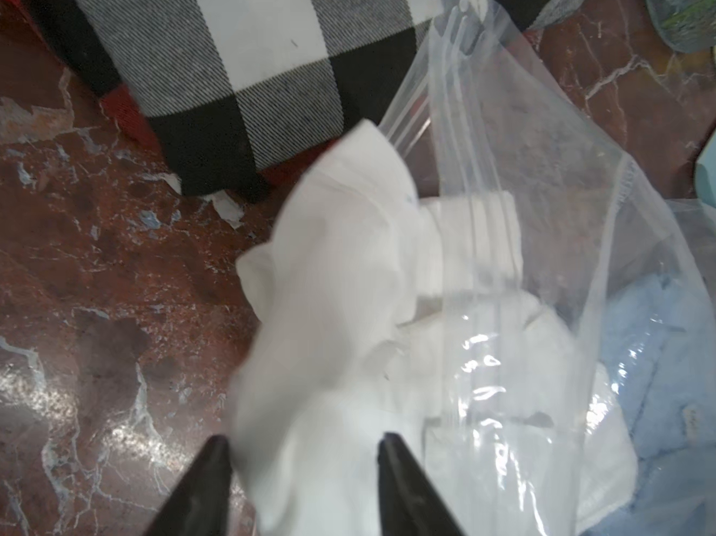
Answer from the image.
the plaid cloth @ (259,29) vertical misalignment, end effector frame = Up 3.7 in
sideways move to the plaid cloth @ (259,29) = Left 0.7 in
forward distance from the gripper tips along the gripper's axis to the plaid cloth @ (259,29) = 3.4 in
